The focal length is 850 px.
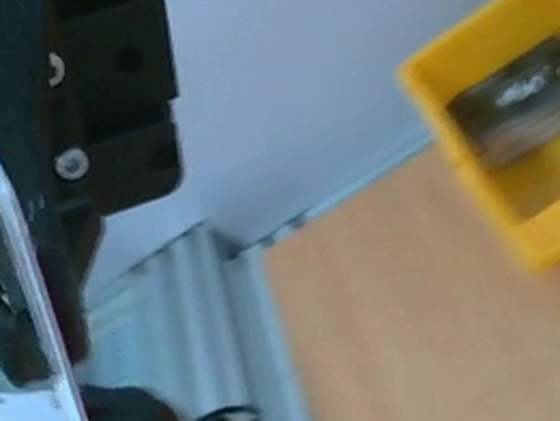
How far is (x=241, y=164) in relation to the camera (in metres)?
0.730

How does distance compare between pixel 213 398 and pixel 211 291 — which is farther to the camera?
pixel 211 291

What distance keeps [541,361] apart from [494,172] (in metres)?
0.155

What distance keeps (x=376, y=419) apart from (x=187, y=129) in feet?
0.952

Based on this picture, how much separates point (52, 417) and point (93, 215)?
0.298 m

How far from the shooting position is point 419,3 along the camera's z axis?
0.677m

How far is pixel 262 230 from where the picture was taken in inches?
30.58

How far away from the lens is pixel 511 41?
2.031ft

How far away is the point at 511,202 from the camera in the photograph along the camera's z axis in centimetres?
58.9

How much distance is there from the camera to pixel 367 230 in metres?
0.649

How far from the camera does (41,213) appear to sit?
12.4 centimetres

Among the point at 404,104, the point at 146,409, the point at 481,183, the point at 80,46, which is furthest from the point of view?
the point at 404,104

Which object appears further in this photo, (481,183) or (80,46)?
(481,183)

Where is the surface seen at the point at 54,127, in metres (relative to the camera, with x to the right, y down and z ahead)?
(-0.048, -0.018, 0.177)

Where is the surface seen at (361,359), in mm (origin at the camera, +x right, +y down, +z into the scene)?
(53, 99, 574)

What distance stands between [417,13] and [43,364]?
1.981ft

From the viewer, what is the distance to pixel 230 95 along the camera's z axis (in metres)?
0.689
